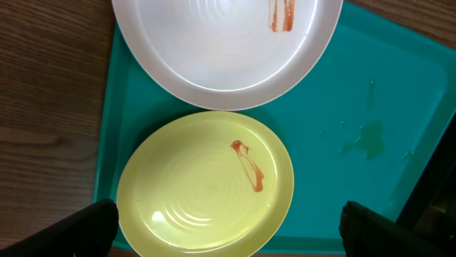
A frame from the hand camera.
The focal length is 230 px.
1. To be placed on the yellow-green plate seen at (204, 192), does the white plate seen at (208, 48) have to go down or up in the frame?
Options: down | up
down
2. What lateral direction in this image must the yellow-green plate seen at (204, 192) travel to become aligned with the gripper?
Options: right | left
right
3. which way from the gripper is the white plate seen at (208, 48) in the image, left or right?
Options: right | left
left
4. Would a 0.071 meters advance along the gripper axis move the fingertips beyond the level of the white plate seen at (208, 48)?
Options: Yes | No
No
